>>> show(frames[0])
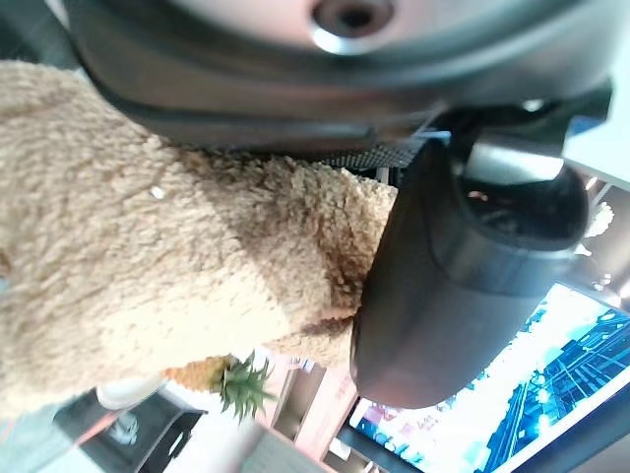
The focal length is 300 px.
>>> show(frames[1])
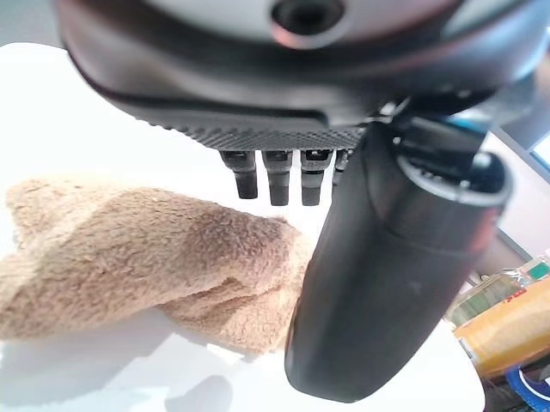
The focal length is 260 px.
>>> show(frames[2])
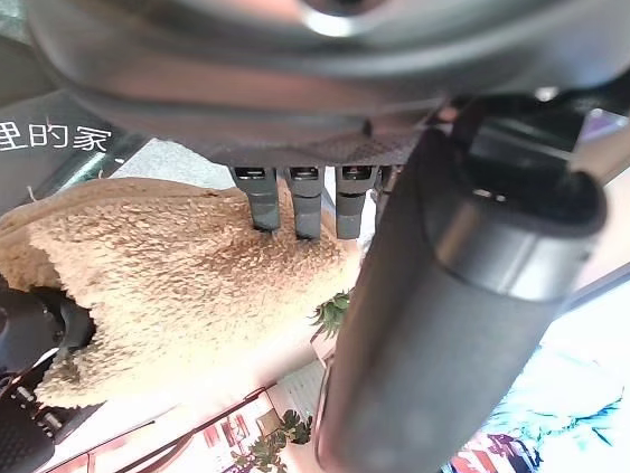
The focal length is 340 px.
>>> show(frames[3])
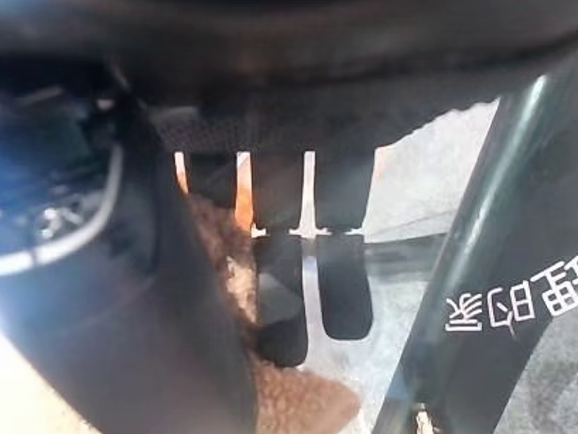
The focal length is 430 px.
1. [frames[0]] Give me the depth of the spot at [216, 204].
7.5 cm
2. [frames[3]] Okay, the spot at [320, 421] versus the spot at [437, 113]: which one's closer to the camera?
the spot at [437, 113]
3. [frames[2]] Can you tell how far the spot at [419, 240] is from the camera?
5.6 cm
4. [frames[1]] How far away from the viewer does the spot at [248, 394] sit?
12.5 cm
